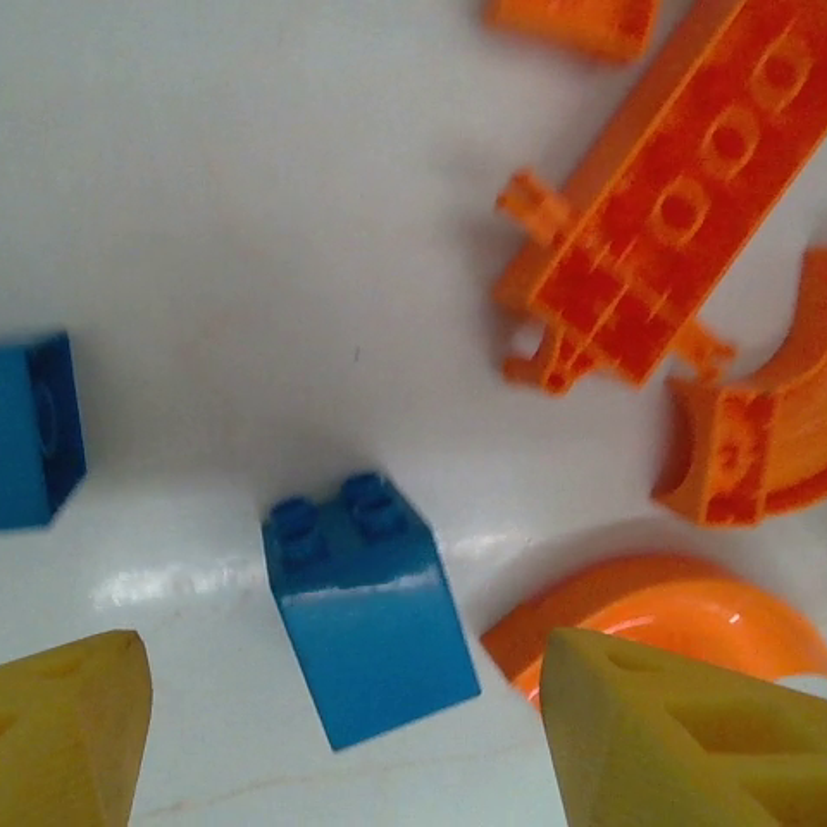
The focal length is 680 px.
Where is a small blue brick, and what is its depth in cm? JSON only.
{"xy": [367, 603], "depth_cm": 12.5}
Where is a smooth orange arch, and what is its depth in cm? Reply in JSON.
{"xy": [660, 621], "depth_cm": 15.8}
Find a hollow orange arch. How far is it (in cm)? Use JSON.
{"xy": [781, 422], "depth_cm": 15.5}
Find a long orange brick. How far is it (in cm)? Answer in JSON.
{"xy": [677, 207], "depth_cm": 13.1}
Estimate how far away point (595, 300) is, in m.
0.131
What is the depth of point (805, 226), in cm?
15.9
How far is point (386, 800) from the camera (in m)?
0.171
